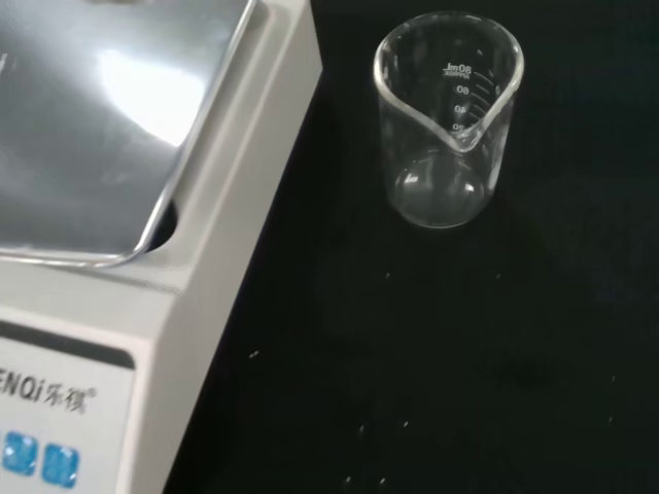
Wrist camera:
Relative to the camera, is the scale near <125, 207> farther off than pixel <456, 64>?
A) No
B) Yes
A

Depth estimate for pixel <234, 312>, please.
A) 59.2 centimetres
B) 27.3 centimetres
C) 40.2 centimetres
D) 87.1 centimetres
B

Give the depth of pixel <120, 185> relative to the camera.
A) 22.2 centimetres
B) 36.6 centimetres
A

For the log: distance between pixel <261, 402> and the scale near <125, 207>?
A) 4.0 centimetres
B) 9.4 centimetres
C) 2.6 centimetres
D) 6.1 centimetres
B

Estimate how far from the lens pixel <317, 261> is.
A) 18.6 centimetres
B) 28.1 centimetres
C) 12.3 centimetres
B

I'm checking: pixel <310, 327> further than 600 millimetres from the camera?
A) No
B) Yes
A

